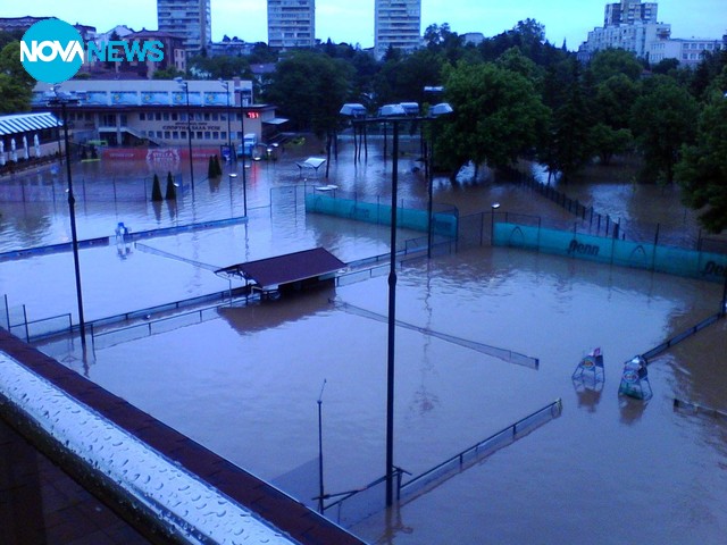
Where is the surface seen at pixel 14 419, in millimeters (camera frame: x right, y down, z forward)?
(-1069, 450, 2238)

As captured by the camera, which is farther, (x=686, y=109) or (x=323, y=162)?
(x=323, y=162)

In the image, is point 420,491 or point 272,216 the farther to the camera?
point 272,216

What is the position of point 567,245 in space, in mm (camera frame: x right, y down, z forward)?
(7628, -999, 27359)

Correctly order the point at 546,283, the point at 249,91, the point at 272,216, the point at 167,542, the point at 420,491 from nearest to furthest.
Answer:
the point at 167,542 → the point at 420,491 → the point at 546,283 → the point at 272,216 → the point at 249,91

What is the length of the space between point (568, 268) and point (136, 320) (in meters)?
14.7

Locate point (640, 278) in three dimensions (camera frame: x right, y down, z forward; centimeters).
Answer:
(919, 21, 2430)

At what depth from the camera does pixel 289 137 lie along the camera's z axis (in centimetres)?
7194

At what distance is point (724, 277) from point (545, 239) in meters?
6.49

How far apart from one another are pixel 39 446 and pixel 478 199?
3901 centimetres

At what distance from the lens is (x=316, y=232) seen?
104 ft

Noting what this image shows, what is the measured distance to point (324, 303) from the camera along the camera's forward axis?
21484mm

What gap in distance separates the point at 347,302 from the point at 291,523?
1879 cm

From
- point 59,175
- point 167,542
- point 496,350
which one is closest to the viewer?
point 167,542

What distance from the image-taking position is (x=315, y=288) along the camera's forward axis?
75.4 ft

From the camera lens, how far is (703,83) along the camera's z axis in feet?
179

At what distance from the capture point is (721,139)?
2412 cm

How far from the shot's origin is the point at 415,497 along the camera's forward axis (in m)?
11.5

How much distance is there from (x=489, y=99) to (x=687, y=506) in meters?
33.7

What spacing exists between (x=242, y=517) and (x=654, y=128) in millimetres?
44435

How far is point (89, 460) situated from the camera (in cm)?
189

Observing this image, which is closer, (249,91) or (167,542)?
(167,542)

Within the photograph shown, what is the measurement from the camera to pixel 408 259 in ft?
87.9
